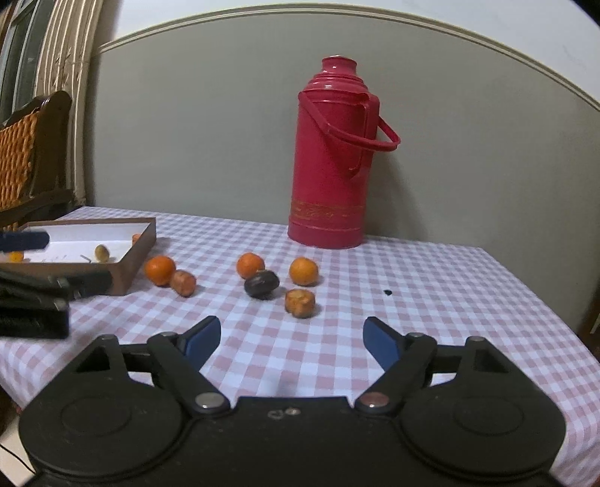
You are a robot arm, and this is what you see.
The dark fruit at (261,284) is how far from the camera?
about 12.4 inches

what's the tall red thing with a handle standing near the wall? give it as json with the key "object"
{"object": "thermos flask"}

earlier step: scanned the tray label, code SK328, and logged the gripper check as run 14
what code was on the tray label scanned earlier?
the tray label code was SK328.

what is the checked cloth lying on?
the table

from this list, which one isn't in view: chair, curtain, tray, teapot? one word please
teapot

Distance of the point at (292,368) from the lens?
about 8.7 inches

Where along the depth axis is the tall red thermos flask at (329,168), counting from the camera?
about 18.0 inches

